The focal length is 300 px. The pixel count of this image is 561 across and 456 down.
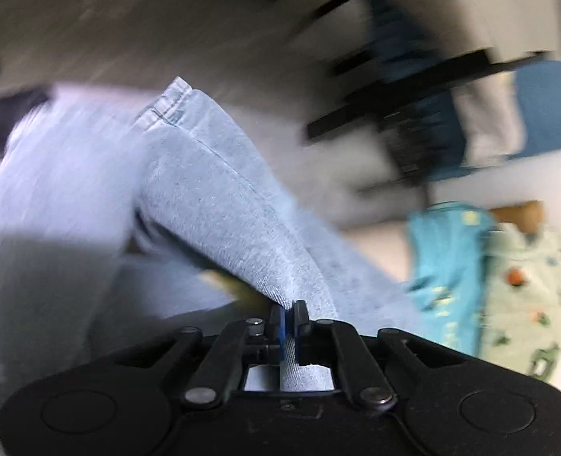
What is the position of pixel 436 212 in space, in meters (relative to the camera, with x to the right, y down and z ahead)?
(0.306, -0.034, 0.531)

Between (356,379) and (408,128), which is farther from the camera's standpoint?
(408,128)

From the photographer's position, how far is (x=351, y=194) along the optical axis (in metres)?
0.89

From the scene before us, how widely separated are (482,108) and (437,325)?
54.9cm

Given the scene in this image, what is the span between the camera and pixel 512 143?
558mm

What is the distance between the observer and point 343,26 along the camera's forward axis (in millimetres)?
1043

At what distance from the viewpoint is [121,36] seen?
1.630 feet

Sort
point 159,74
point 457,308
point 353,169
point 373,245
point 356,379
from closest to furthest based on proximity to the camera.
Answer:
1. point 356,379
2. point 373,245
3. point 457,308
4. point 159,74
5. point 353,169

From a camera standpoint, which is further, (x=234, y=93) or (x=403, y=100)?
(x=234, y=93)

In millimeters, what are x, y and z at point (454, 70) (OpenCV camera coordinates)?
(335, -311, 447)

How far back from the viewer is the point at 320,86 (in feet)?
2.88

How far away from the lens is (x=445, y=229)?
0.47 meters

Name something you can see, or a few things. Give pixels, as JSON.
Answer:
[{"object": "pinched jeans", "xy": [218, 204]}]

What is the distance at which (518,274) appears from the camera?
0.48 m

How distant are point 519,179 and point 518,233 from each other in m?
0.56

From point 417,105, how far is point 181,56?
62.8 cm

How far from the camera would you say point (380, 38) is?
0.74 metres

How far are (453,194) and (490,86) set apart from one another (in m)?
0.60
